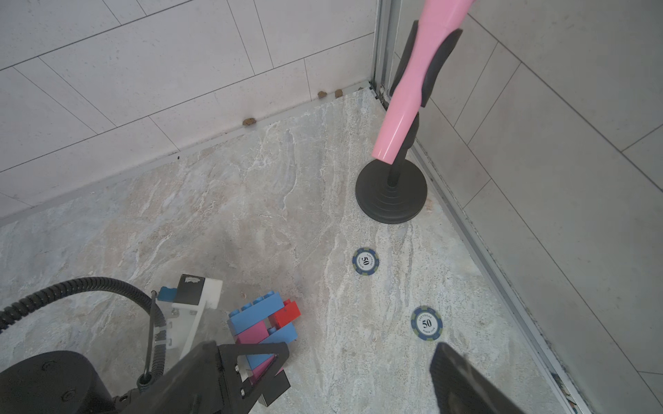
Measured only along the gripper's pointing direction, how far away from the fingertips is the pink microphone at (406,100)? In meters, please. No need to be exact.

0.16m

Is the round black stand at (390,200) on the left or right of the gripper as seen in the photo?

right

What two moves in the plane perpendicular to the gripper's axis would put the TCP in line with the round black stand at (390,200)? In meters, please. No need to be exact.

right: 0.11m, then down: 0.05m

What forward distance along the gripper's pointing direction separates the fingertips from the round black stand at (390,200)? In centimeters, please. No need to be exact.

28cm

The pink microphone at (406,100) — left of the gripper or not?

no

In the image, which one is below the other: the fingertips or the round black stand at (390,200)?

the fingertips

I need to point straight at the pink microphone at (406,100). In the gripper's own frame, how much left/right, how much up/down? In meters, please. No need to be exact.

right: 0.07m, then up: 0.08m

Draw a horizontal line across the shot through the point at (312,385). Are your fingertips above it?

yes

